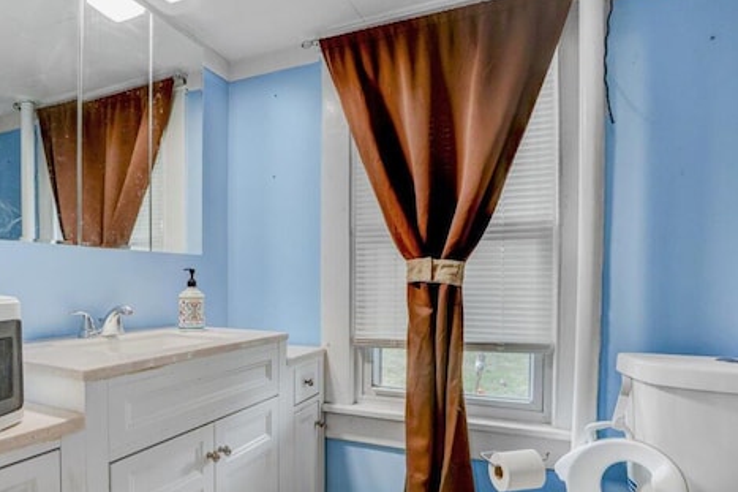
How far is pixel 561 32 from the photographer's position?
1.70 m

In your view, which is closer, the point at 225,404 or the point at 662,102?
the point at 225,404

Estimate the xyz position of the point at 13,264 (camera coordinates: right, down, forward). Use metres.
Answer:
(-1.06, 0.06, 1.18)

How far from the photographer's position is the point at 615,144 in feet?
5.42

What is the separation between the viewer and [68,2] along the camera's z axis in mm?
1385

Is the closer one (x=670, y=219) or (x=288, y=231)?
(x=670, y=219)

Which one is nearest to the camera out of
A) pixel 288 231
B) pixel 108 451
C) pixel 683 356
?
pixel 108 451

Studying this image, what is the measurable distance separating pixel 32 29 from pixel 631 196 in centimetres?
200

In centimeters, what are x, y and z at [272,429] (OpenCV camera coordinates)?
(-36, 67, 154)

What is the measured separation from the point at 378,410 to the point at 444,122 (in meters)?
1.18

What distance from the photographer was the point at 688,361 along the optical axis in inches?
55.8

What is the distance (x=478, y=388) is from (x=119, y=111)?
5.73 feet

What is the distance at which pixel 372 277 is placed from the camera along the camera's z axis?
1.91 m

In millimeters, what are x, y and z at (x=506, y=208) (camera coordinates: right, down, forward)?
(510, -139, 1779)

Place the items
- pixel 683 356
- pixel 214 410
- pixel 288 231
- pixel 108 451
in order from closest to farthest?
pixel 108 451
pixel 214 410
pixel 683 356
pixel 288 231

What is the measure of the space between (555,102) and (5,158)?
5.99ft

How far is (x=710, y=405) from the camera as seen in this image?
1.31 m

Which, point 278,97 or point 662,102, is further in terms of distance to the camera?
point 278,97

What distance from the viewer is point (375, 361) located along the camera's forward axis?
6.37ft

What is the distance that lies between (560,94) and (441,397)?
118cm

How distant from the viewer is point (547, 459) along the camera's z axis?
5.40 ft

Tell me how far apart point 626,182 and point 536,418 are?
35.5 inches

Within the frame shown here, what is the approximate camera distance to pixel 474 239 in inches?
65.9
